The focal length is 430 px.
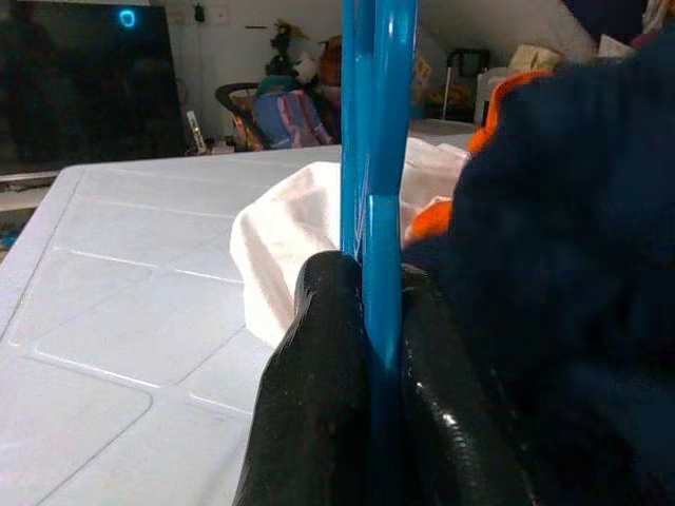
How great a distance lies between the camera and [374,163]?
0.233ft

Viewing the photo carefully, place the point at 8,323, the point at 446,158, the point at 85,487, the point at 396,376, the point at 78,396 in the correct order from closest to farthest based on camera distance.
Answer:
1. the point at 396,376
2. the point at 85,487
3. the point at 78,396
4. the point at 8,323
5. the point at 446,158

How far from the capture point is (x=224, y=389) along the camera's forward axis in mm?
217

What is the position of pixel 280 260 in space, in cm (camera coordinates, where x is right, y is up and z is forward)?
(-3.2, -0.5, 22.4)

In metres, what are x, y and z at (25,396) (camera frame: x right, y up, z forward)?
(-0.154, -0.071, 0.209)

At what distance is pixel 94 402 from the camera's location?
0.21 metres

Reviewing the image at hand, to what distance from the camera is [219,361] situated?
235mm

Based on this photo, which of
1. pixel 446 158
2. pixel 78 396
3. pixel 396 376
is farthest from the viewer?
pixel 446 158

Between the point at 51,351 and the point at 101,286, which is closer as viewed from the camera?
the point at 51,351

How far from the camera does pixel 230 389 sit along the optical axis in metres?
0.22

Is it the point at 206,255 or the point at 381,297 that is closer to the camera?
the point at 381,297

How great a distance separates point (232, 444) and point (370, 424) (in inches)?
5.89

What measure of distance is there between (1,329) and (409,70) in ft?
0.96

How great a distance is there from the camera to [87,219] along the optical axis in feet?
1.35

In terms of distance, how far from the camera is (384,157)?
0.07 metres

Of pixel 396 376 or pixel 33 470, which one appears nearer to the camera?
pixel 396 376

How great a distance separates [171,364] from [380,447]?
0.20 metres

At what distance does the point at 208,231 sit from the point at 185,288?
0.10 meters

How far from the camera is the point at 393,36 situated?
2.55 inches

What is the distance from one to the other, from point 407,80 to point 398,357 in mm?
43

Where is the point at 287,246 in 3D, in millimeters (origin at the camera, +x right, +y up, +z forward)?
(-29, 3, 227)

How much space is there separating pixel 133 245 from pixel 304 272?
0.32 meters

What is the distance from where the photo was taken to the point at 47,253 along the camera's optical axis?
345mm
